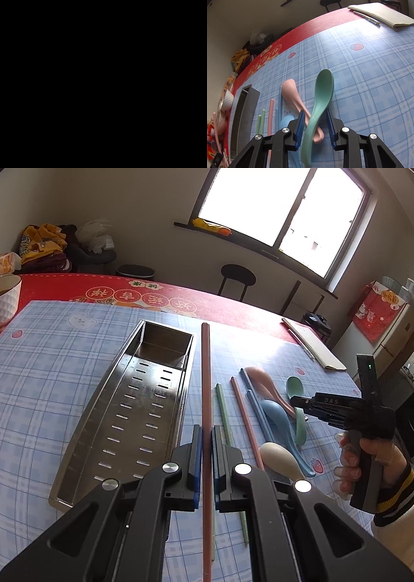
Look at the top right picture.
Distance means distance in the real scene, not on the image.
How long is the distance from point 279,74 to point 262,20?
1131mm

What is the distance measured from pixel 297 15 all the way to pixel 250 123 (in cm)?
115.3

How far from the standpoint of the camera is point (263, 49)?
921 mm

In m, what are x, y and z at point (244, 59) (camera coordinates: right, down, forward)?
(-0.665, -0.261, 0.734)

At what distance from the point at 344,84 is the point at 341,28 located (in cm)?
18.9

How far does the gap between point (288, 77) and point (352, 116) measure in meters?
0.165

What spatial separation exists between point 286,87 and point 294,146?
4.71 inches

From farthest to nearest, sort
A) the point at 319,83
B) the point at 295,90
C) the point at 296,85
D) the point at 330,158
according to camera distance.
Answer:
the point at 296,85
the point at 295,90
the point at 319,83
the point at 330,158

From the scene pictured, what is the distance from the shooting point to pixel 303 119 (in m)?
0.108

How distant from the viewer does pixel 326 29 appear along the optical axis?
256 mm

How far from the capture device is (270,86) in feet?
0.788

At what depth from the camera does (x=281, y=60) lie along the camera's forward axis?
11.18 inches

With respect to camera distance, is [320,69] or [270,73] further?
[270,73]

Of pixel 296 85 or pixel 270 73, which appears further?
pixel 270 73

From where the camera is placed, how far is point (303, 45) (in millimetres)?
262

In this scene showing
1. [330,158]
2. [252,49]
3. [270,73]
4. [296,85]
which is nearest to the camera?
[330,158]

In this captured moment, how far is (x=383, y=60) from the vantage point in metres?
0.118

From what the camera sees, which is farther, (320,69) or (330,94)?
(320,69)

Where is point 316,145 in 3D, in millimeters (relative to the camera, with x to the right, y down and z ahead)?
(8, 86, 108)

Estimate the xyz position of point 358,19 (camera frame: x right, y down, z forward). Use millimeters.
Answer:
(147, -209, 210)

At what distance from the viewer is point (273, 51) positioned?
386mm

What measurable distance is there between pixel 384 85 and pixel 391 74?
26 millimetres

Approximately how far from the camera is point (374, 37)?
149mm
